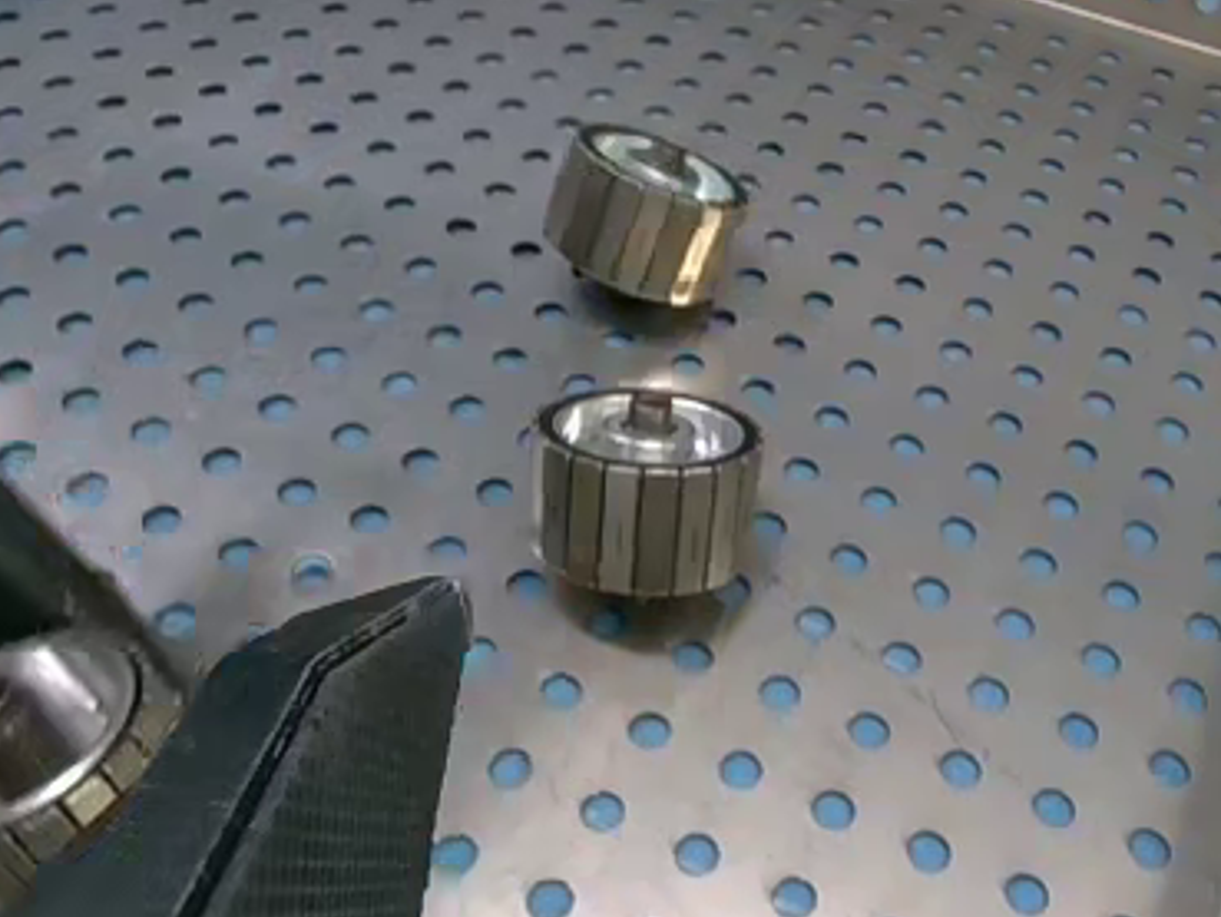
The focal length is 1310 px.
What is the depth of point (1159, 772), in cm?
19.8
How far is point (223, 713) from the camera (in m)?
0.07
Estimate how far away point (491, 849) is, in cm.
17.8
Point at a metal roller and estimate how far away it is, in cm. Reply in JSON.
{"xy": [640, 468], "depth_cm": 18.7}
